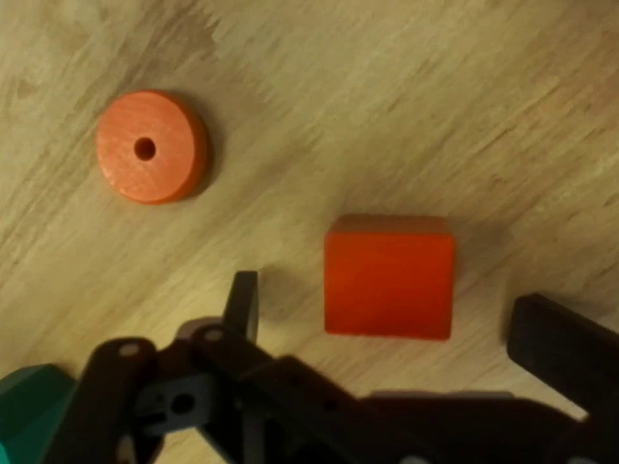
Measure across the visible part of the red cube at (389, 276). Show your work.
Actual size ~ 3.3 cm
Edge pixels: (324, 274), (453, 279)
Apparent size = sqrt((453 - 324)**2 + (279 - 274)**2) = 129 px
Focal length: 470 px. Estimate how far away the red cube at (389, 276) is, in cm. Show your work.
Distance from the camera = focal length * actual size / apparent size = 470 * 3.3 / 129 = 12.0 cm
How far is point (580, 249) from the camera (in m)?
0.141
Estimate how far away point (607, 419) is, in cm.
8.1
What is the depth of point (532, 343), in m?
0.145
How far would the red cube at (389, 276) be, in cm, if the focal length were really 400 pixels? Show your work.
Distance from the camera = focal length * actual size / apparent size = 400 * 3.3 / 129 = 10.2 cm
